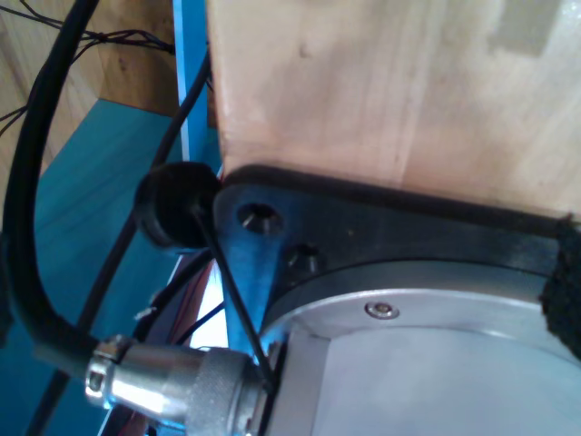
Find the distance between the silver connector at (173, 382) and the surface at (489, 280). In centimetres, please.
About 8.5 cm, straight-line.
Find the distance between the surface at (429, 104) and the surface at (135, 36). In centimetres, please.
About 116.0 cm, straight-line.
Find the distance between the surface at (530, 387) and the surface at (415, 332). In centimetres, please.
About 2.7 cm, straight-line.
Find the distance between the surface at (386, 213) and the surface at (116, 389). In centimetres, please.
About 8.6 cm, straight-line.
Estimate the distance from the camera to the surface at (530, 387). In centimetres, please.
Depth: 12.4 cm.
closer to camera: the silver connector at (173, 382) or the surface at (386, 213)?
Closer: the surface at (386, 213)
